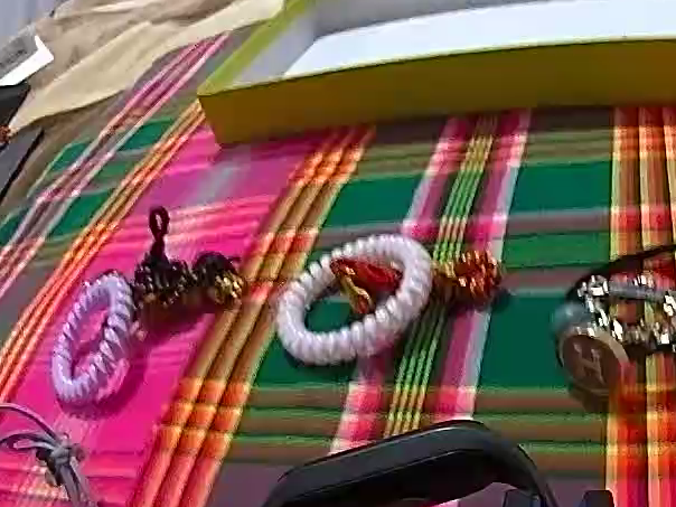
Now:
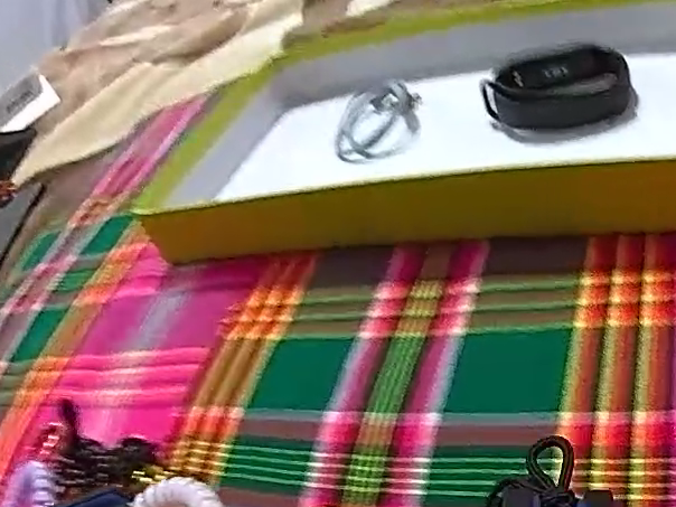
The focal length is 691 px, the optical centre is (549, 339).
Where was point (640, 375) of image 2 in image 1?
[670, 185]
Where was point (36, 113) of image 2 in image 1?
[31, 69]
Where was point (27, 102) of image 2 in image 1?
[21, 59]
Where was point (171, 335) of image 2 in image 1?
[236, 190]
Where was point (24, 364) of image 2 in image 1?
[66, 235]
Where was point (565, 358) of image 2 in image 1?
[608, 177]
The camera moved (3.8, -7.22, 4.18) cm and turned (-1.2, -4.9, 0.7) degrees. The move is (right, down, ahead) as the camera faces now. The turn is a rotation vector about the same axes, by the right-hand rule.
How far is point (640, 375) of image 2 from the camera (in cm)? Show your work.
Same point in image 1: (670, 185)
Lens distortion: small
Corrected for the turn = (670, 185) rotated by (1.2, 4.9, -0.7) degrees = (731, 165)
Shift in y = 165 - 375 = -210 px
Pixels from centre = 165 - 339 = -174 px
Depth = (focal length * move down - pixels from centre * move ahead) / shift = (691 * (-7.22) - (-174) * 4.18) / (-210) = (-4989.02 - (-727.32)) / (-210) = -4261.7 / (-210) = 20.3 cm
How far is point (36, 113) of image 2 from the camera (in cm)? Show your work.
Same point in image 1: (31, 69)
Lens distortion: too large to triangulate
Depth by eye ~ 70.9 cm
